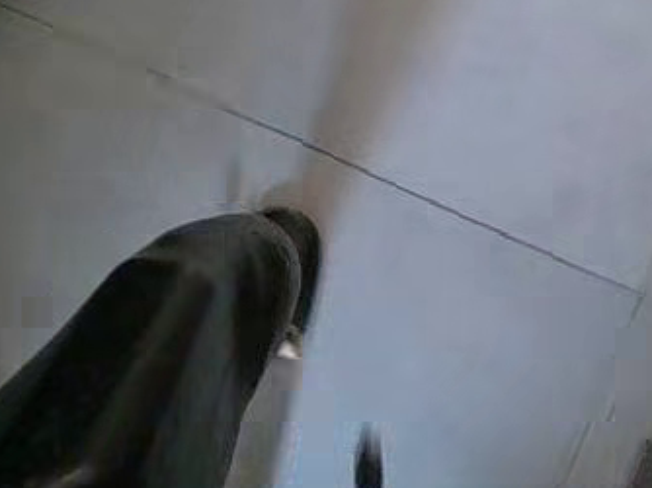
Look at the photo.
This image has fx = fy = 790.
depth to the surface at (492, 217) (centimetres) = 63.3
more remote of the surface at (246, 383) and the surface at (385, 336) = surface at (385, 336)
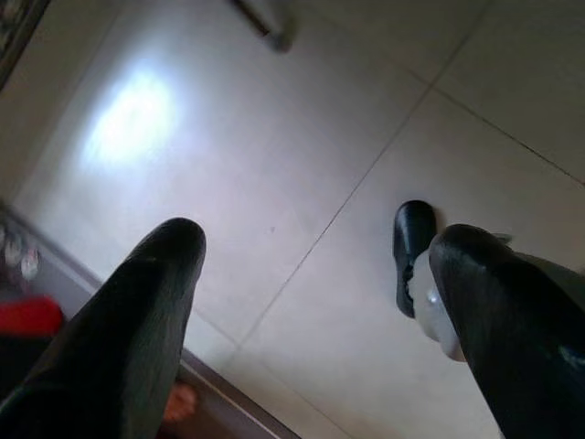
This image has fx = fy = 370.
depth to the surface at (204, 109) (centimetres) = 68.6
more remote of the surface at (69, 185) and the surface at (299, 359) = surface at (69, 185)
